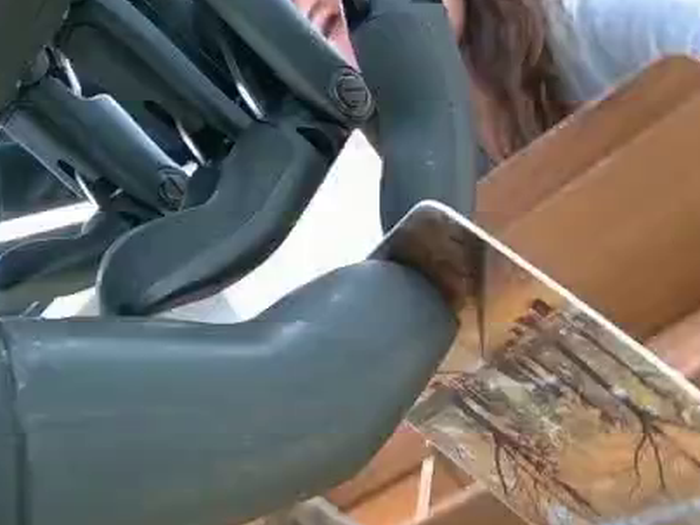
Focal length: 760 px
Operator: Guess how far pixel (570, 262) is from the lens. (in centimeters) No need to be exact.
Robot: 21
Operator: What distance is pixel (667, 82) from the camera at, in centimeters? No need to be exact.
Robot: 19
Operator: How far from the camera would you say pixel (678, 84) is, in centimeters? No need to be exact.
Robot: 19
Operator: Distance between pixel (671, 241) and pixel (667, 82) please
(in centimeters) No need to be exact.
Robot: 4
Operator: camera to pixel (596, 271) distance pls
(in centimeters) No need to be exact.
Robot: 21
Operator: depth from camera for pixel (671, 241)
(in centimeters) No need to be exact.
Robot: 20
